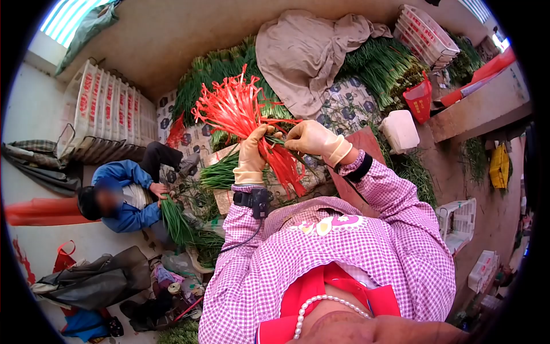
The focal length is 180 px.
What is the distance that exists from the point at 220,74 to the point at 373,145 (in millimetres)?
1301

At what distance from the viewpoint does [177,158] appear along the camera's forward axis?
4.061 ft

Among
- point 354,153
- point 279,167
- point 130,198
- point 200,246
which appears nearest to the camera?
point 354,153

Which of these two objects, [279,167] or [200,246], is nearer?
[279,167]

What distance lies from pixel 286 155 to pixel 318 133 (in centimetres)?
11.4

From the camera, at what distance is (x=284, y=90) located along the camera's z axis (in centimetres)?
131.2

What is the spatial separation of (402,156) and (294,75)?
3.816ft

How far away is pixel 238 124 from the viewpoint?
0.422 metres

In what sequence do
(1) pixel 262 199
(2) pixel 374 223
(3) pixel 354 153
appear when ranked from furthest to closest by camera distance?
1. (1) pixel 262 199
2. (3) pixel 354 153
3. (2) pixel 374 223

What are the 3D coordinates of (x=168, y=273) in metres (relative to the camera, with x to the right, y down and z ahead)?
(-0.953, 0.992, 1.238)

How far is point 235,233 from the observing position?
1.250ft

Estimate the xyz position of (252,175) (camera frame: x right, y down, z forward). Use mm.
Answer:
(-39, 18, 413)

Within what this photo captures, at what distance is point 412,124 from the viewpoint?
1015mm

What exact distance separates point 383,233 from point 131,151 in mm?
1643

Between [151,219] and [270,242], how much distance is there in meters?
1.166

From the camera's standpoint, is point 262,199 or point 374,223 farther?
point 262,199

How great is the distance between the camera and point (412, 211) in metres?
0.249

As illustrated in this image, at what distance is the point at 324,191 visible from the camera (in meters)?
1.349

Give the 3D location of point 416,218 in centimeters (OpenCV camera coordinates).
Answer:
(26.6, 9.2, 22.7)

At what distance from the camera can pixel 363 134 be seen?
991mm

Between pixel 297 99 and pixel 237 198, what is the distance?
113.3 centimetres

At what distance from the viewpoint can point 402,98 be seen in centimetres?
118.5

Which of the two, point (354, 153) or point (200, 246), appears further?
point (200, 246)
